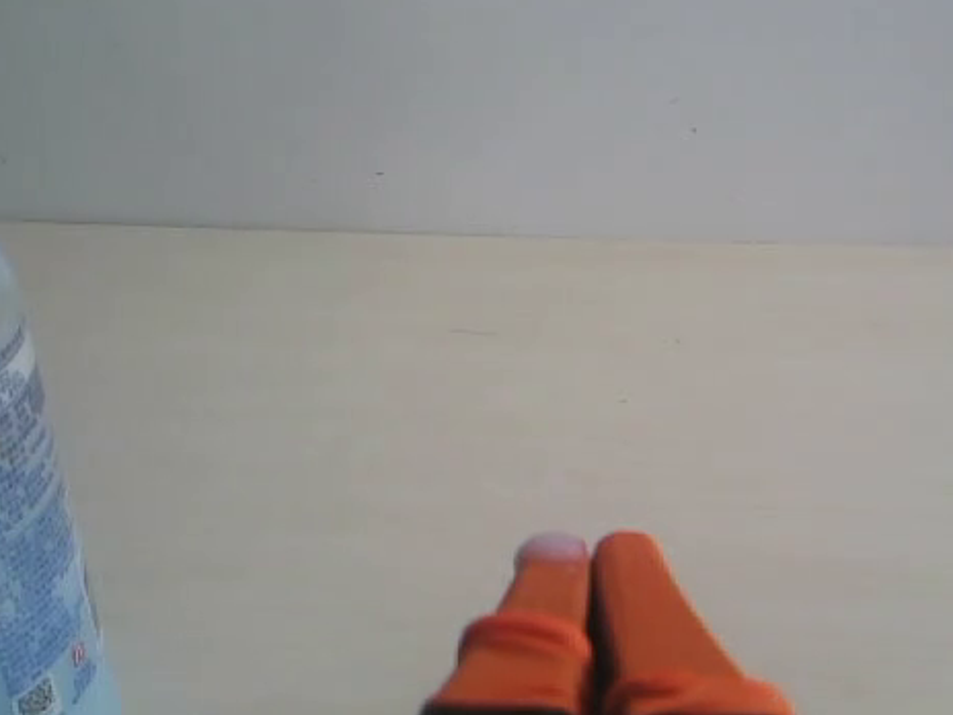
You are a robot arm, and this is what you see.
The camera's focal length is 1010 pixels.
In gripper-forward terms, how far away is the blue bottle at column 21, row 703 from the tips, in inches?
The blue bottle at column 21, row 703 is 5.2 inches ahead.

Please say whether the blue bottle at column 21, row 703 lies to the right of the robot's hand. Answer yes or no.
No.

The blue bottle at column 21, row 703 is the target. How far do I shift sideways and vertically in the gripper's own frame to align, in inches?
The gripper should go 6.1 inches left and 4.9 inches down.

